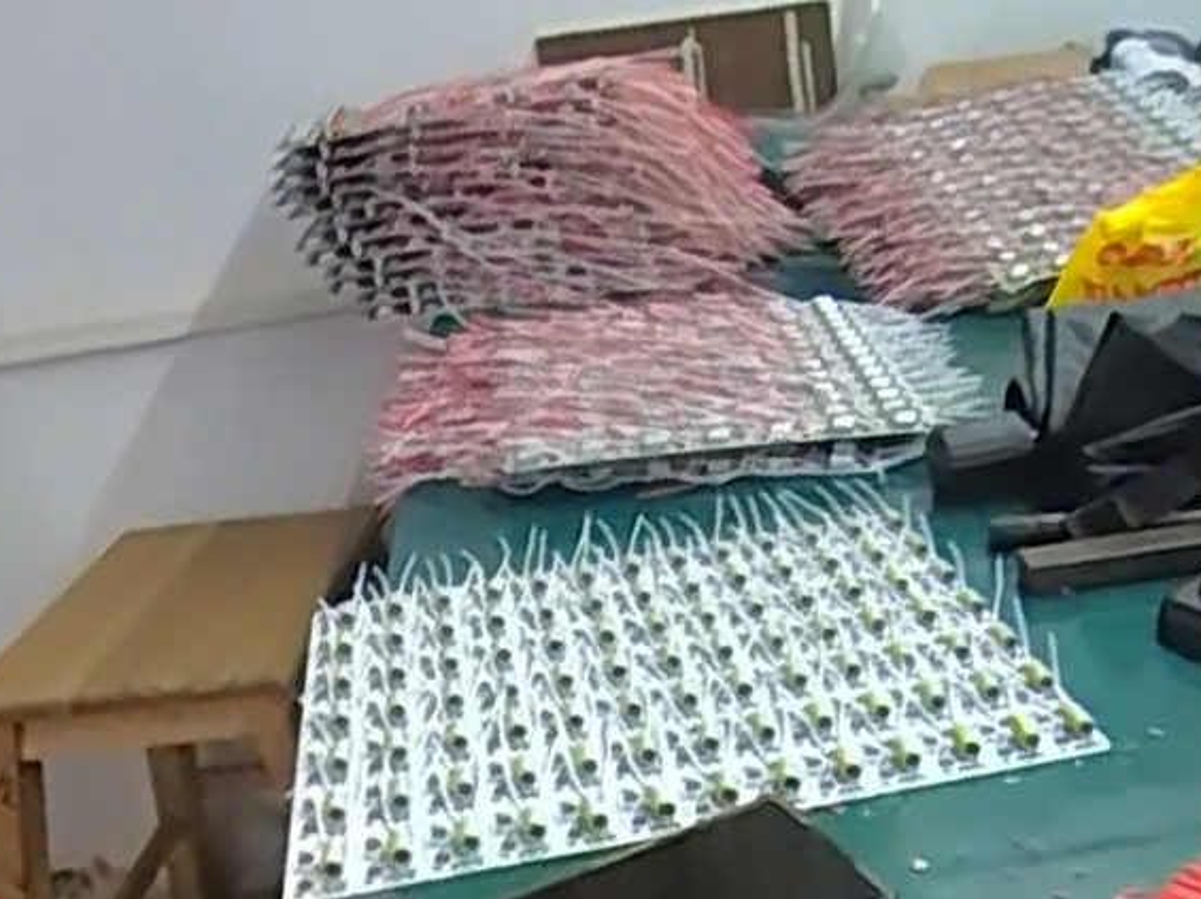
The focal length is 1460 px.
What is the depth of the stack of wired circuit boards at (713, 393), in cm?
94.8
